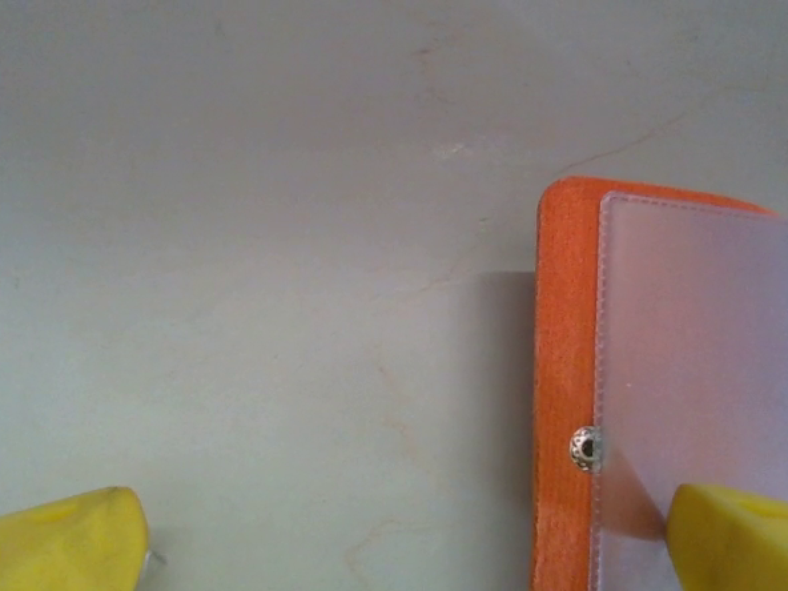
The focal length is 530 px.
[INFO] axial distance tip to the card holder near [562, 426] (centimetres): 0.9
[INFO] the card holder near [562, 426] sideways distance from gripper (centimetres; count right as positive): 2.9
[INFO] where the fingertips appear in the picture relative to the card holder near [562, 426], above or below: below
